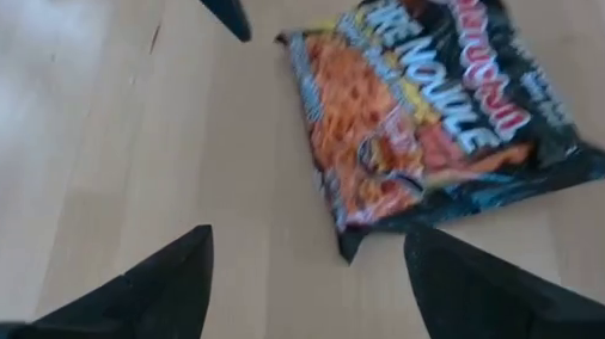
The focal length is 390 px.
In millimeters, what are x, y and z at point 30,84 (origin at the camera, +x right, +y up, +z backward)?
(-212, 67, -286)

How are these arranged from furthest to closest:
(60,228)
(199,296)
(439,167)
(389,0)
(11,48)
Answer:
(11,48) → (60,228) → (389,0) → (439,167) → (199,296)

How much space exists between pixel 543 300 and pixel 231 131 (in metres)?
0.20

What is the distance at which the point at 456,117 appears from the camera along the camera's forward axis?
0.18 meters

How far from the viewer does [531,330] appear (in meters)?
0.06

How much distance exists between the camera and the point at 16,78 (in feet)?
0.95

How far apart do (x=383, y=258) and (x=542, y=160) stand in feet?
0.27

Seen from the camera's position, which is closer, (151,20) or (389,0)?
(389,0)

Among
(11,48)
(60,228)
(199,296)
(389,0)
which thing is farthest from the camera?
(11,48)

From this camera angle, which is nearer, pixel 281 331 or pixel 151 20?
pixel 281 331

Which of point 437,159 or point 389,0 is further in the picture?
point 389,0

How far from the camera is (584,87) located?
21.7 centimetres

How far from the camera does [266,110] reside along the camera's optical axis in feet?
0.80

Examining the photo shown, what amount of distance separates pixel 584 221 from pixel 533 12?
0.13 metres

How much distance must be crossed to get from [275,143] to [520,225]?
0.14 m

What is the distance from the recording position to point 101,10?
30.2cm

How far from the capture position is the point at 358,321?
191 millimetres

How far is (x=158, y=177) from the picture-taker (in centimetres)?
23.8

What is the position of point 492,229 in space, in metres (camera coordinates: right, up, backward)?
(0.093, -0.030, -0.198)

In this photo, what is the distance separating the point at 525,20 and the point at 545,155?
106mm

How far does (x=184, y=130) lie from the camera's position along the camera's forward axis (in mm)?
247

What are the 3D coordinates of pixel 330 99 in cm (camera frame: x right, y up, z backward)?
(1.4, 3.7, -20.9)

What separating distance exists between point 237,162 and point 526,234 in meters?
0.16
